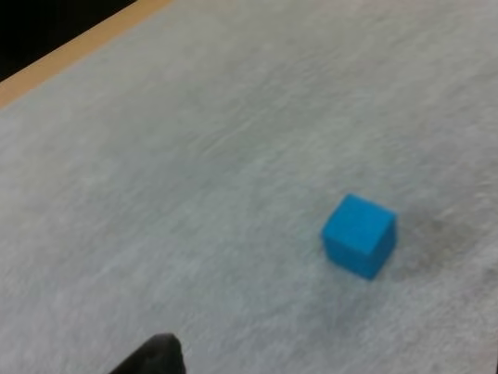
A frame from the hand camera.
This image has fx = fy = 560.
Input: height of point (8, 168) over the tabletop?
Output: 0.0 cm
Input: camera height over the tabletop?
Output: 33.6 cm
